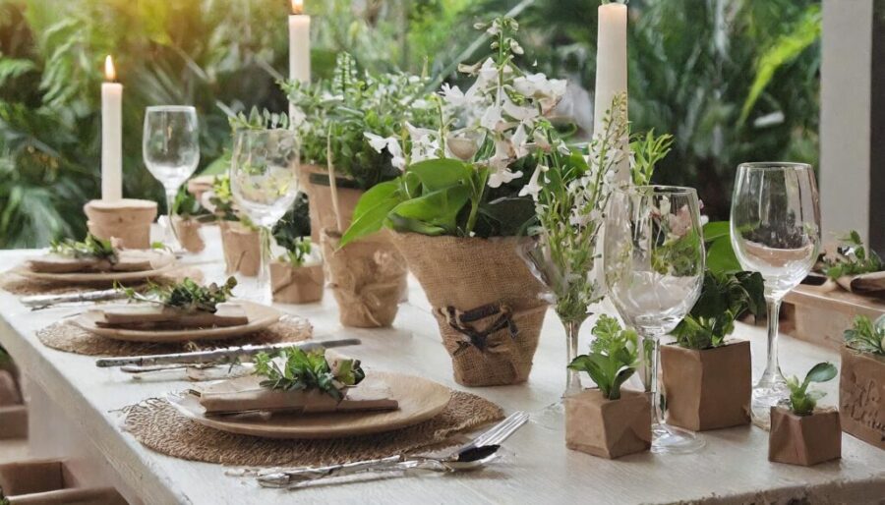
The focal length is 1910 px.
(1) How long is the woven round placemat at (298, 453)? Roughly is fine.
Solution: 1 foot.
(2) Report the longest visible dimension of the silver knife at (221, 354). Roughly is fine.
Solution: 1 foot.
(3) Tell me how far into the scene the silver fork at (402, 461) sits, measured from the camera. Roughly is fine.
Solution: 5 feet.
(4) How far does the camera sit from the clear wine glass at (656, 278)? Roughly is fine.
Solution: 5 feet.
